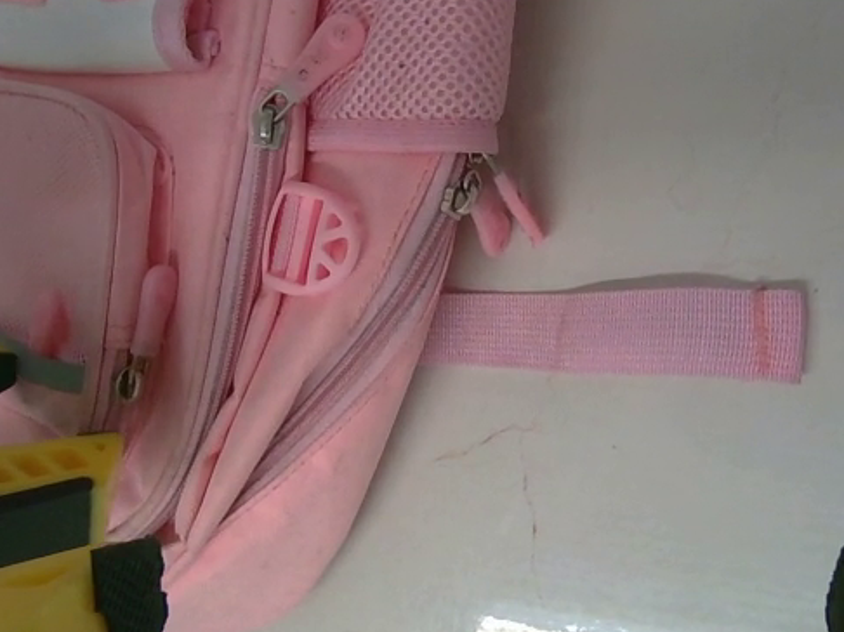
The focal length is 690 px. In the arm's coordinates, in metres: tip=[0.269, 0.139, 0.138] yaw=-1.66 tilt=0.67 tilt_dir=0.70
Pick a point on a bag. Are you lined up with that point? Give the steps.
Bag: pixel (217, 127)
Where the gripper would land if lowered vertically: (703, 443)
Error right in the image ≈ -0.136 m
Error up in the image ≈ 0.098 m
Image right, in the arm's axes = (cos(yaw), sin(yaw)) = (cos(-1.66), sin(-1.66)) = (-0.089, -0.996)
Image up, in the arm's axes = (-sin(yaw), cos(yaw)) = (0.996, -0.089)
Move = error right * image right + error up * image up = -0.136 * (-0.089, -0.996) + 0.098 * (0.996, -0.089) = (0.110, 0.127) m
Goal = tip + move = (0.269, 0.139) + (0.110, 0.127) = (0.379, 0.266) m
Length of the move = sqrt(0.110^2 + 0.127^2) = 0.168 m
Lined up (within 0.02 m)? 0.168 >= 0.02, so no
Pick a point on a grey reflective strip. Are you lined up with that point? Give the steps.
Grey reflective strip: pixel (44, 370)
Where the gripper would land if lowered vertically: (703, 443)
Error right in the image ≈ -0.198 m
Error up in the image ≈ 0.019 m
Image right, in the arm's axes = (cos(yaw), sin(yaw)) = (cos(-1.66), sin(-1.66)) = (-0.089, -0.996)
Image up, in the arm's axes = (-sin(yaw), cos(yaw)) = (0.996, -0.089)
Move = error right * image right + error up * image up = -0.198 * (-0.089, -0.996) + 0.019 * (0.996, -0.089) = (0.037, 0.196) m
Goal = tip + move = (0.269, 0.139) + (0.037, 0.196) = (0.306, 0.335) m
Length of the move = sqrt(0.037^2 + 0.196^2) = 0.199 m
Lined up (within 0.02 m)? 0.199 >= 0.02, so no
